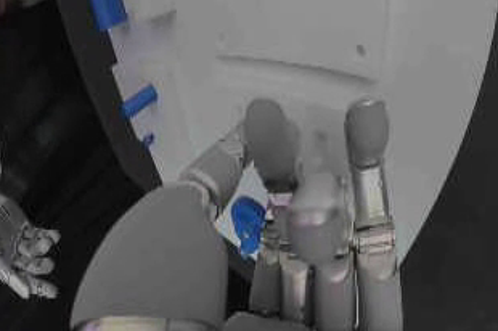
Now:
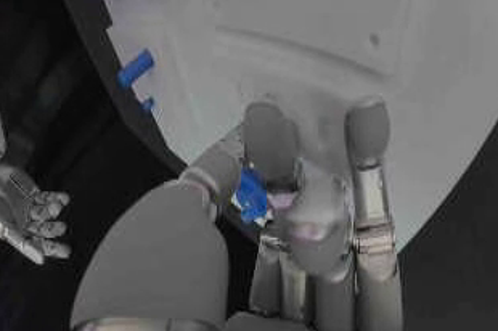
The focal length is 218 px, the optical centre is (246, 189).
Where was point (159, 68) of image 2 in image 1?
[161, 102]
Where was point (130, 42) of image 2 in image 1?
[134, 78]
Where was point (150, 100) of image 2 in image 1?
[149, 137]
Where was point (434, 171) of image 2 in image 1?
[425, 166]
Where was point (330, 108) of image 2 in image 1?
[324, 119]
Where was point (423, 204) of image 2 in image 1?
[418, 204]
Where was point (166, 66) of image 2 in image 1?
[168, 100]
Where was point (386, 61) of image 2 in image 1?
[371, 66]
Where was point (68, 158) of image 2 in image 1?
[62, 200]
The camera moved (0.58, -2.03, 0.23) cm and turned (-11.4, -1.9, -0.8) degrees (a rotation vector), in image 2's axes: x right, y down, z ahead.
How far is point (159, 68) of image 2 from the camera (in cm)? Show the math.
In image 1: (161, 102)
Lens distortion: too large to triangulate
Depth by eye ≈ 19.7 cm
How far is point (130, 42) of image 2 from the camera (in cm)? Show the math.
In image 1: (134, 78)
Lens distortion: too large to triangulate
Depth by eye ≈ 20.5 cm
